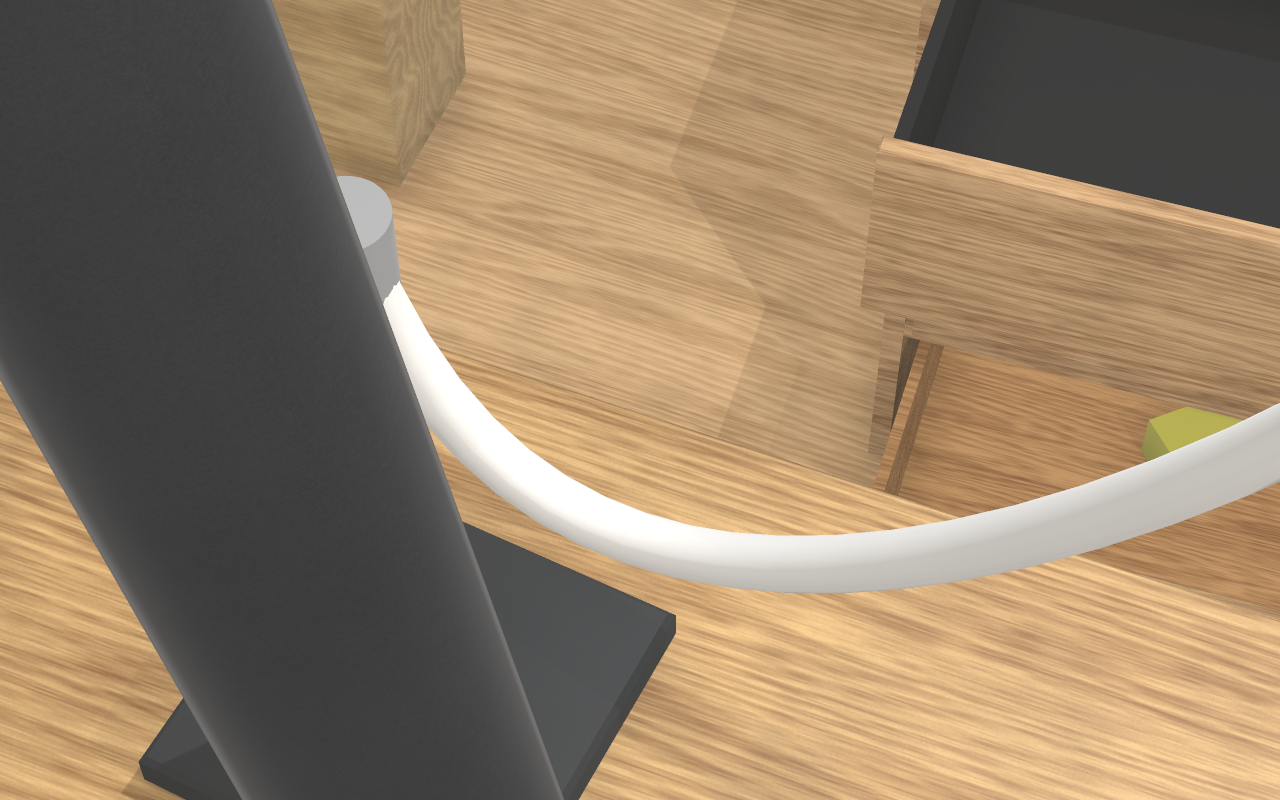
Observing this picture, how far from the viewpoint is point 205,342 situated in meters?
0.275

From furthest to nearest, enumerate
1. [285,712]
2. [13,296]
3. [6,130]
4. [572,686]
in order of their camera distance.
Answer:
[572,686] → [285,712] → [13,296] → [6,130]

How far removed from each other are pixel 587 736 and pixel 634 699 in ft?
0.081

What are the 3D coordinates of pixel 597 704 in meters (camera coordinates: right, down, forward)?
(-0.013, 0.090, 0.783)

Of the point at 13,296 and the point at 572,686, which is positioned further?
the point at 572,686

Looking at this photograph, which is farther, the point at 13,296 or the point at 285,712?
the point at 285,712

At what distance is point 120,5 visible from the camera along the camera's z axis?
23.9cm

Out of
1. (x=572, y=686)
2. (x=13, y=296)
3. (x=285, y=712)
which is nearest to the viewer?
(x=13, y=296)

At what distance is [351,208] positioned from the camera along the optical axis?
609mm

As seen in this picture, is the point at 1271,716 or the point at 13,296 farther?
the point at 1271,716

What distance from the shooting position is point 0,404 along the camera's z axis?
2.840ft

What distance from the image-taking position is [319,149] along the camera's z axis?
0.282 metres

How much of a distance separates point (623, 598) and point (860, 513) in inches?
3.42

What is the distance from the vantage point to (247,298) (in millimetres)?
274

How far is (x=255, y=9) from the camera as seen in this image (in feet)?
0.854

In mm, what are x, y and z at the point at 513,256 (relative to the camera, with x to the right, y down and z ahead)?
(-98, -112, 2050)

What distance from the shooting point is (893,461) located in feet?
5.876

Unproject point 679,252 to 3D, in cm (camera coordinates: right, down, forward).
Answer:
(3.1, -11.5, 205.2)

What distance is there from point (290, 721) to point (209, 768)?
17.64 inches

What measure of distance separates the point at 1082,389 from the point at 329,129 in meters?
0.616

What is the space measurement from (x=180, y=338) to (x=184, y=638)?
0.062m

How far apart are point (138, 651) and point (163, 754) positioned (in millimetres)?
48

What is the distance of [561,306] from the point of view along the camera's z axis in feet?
6.633
